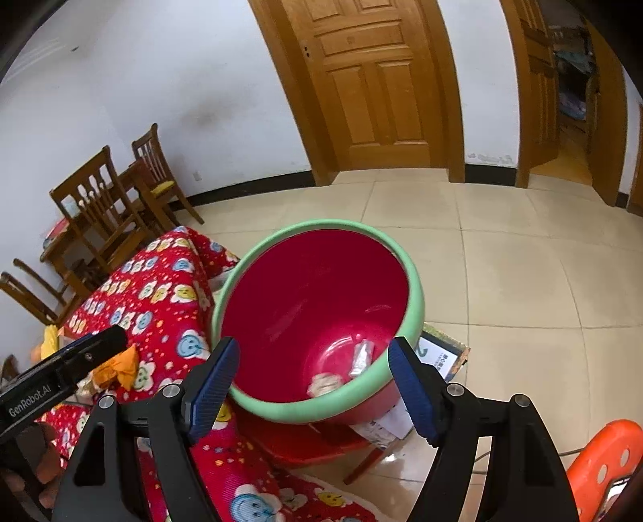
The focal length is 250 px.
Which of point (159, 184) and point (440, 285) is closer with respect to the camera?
point (440, 285)

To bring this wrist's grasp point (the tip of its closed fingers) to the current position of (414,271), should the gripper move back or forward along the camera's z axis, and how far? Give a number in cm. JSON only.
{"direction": "forward", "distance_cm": 9.1}

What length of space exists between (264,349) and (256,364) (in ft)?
0.121

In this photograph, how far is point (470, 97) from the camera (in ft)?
2.769

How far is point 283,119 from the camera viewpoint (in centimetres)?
135.4

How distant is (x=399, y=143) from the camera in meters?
1.403

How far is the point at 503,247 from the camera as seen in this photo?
0.837 metres

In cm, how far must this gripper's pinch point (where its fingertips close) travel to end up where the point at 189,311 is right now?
18.2

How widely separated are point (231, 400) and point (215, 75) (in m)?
1.856

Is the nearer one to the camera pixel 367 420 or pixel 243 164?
pixel 367 420

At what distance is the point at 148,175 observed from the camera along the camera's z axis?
4.975 feet

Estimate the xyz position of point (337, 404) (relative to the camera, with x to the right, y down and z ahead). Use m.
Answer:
(0.016, 0.095, 0.164)

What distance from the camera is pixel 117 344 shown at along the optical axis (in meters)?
0.122

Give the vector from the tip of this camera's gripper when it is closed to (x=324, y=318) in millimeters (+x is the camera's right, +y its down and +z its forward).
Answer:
(13, 42, 315)

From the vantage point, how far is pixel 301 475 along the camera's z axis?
0.635 feet

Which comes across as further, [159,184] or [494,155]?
[159,184]

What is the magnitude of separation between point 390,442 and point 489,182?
1481 millimetres

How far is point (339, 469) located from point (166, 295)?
59.6 centimetres

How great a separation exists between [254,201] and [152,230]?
0.791m

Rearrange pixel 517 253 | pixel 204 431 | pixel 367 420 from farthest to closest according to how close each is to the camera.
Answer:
pixel 517 253
pixel 367 420
pixel 204 431

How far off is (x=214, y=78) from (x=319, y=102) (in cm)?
76.1

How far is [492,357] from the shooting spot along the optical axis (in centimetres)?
58.2

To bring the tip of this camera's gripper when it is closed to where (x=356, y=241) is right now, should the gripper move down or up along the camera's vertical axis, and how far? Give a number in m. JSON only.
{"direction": "up", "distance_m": 0.078}

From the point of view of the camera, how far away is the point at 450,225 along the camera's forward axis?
3.364 ft

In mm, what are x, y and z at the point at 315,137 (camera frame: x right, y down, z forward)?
(-2, -882, 1421)

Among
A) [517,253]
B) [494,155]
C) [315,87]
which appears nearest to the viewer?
[517,253]

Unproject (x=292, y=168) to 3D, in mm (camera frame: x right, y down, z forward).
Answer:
(-163, -747, 1632)
